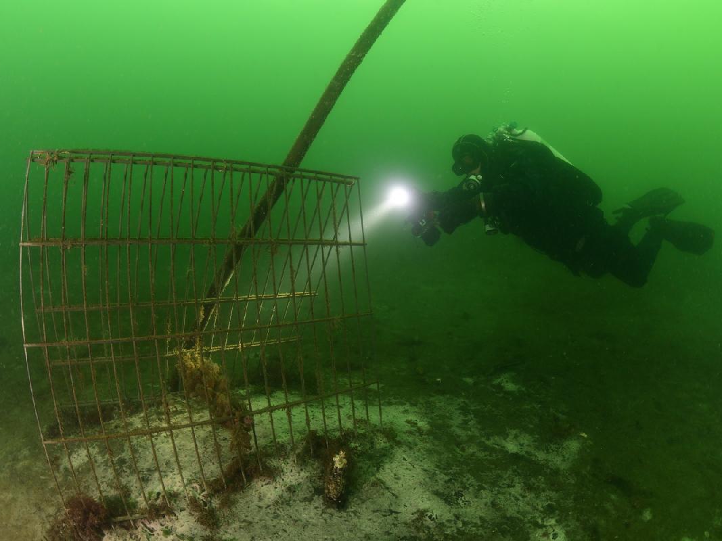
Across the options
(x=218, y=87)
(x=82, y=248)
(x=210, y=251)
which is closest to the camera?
(x=82, y=248)

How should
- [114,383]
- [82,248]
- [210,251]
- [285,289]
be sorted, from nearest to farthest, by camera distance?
[82,248] → [210,251] → [114,383] → [285,289]

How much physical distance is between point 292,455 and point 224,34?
2578 inches

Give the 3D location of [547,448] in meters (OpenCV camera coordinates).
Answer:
(1.57, 1.50, 3.59)

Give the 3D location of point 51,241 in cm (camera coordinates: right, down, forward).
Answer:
(-178, -17, 238)

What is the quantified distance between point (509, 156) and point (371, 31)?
2.37 m

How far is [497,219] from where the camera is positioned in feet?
16.3

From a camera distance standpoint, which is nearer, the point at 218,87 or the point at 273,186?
the point at 273,186

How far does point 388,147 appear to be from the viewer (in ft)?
149

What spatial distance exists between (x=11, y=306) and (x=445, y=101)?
57.4 m

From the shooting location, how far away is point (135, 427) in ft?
11.5

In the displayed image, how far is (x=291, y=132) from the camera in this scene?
152ft

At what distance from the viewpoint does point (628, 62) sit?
53.6 metres

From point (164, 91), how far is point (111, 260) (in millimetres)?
53858

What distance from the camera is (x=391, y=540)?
2718mm

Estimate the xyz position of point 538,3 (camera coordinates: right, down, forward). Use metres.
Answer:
(21.20, -31.94, 50.76)

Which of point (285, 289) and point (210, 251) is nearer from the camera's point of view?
point (210, 251)

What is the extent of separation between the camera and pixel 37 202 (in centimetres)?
1862

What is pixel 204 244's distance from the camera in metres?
2.76

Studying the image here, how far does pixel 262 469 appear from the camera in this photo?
9.80 ft

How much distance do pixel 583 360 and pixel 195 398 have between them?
4699 millimetres

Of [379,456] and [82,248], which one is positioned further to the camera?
[379,456]

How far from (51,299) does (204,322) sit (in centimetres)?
133
